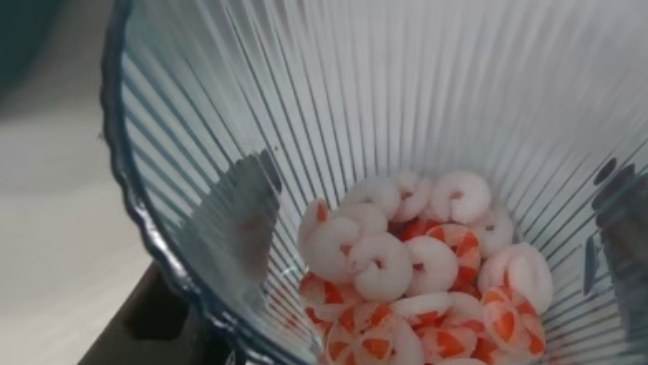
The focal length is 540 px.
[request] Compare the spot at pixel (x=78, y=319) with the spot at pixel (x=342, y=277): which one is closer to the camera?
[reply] the spot at pixel (x=342, y=277)
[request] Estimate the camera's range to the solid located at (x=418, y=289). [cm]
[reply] 12.6 cm
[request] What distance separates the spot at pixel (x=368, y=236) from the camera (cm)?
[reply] 13.0 cm
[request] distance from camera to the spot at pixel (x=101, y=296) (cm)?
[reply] 16.0 cm
